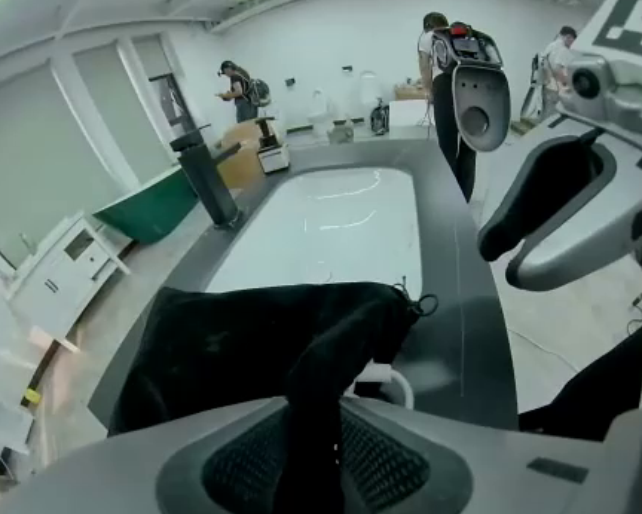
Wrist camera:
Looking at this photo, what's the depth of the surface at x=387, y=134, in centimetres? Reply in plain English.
The surface at x=387, y=134 appears at a camera distance of 335.0 cm.
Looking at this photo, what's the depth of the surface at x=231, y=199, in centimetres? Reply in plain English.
The surface at x=231, y=199 appears at a camera distance of 41.4 cm.
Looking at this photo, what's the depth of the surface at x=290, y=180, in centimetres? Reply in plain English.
The surface at x=290, y=180 appears at a camera distance of 54.7 cm.
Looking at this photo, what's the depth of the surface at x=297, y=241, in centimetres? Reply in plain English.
The surface at x=297, y=241 appears at a camera distance of 37.0 cm.
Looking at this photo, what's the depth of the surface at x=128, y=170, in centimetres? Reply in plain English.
The surface at x=128, y=170 appears at a camera distance of 222.1 cm.
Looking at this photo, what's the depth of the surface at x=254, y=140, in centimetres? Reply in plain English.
The surface at x=254, y=140 appears at a camera distance of 258.7 cm.
